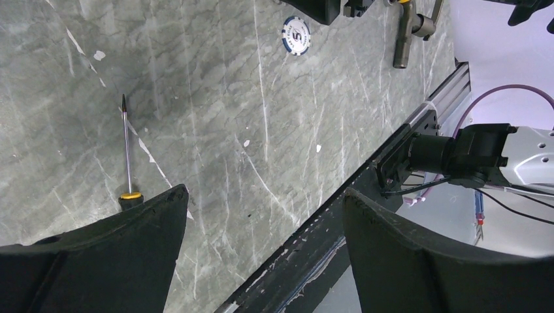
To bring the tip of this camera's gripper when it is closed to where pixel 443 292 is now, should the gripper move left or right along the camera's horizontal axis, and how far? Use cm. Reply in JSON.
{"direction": "right", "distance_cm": 4.1}

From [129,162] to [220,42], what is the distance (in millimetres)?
132

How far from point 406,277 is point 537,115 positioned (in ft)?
2.370

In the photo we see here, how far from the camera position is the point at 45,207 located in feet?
0.630

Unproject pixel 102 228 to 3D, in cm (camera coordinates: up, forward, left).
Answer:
(-2.2, 8.7, 5.4)

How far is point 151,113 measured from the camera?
22.6 cm

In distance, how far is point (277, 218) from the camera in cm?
32.9

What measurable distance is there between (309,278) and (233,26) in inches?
12.44

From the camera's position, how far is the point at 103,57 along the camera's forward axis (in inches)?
7.90

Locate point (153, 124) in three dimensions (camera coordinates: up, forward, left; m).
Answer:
(0.027, 0.229, 0.100)

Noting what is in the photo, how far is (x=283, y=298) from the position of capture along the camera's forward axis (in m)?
0.351

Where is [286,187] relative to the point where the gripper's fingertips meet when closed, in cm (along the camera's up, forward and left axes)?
(-1.7, 18.2, -1.8)

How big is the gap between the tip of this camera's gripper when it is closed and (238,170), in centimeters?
14.1

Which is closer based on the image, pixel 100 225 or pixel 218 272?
pixel 100 225

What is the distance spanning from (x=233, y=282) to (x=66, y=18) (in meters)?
0.272

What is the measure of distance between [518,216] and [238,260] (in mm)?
877

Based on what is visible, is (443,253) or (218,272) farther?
(218,272)

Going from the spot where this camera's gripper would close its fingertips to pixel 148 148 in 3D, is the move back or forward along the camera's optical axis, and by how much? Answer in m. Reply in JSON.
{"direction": "forward", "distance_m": 0.080}

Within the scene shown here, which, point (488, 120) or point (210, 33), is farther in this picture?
point (488, 120)

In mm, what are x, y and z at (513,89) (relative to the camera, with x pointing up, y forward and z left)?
(143, 582, -495)

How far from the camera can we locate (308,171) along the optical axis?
1.149 ft

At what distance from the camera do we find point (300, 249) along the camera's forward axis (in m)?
0.359

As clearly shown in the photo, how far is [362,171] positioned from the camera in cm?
42.6

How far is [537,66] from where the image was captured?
0.532m

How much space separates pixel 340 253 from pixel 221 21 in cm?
33.5

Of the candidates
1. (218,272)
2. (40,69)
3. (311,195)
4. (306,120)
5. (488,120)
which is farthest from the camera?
(488,120)

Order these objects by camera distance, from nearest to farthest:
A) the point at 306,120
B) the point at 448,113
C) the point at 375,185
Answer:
the point at 306,120, the point at 375,185, the point at 448,113
